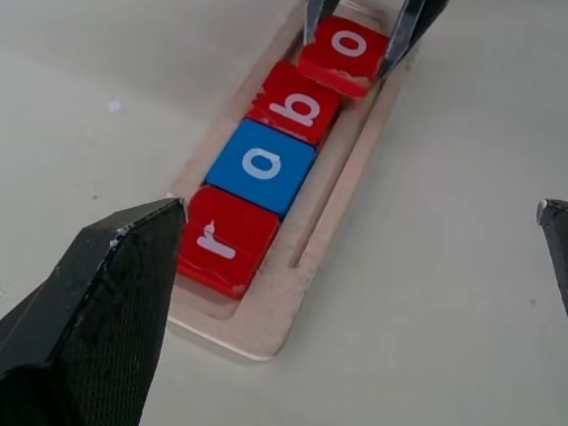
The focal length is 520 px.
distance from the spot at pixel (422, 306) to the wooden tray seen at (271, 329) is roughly 5 centimetres
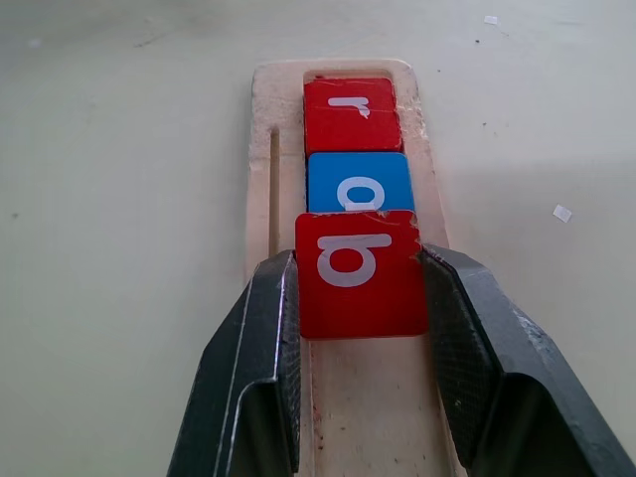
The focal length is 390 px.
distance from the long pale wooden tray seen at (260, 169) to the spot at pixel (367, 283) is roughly 5 centimetres
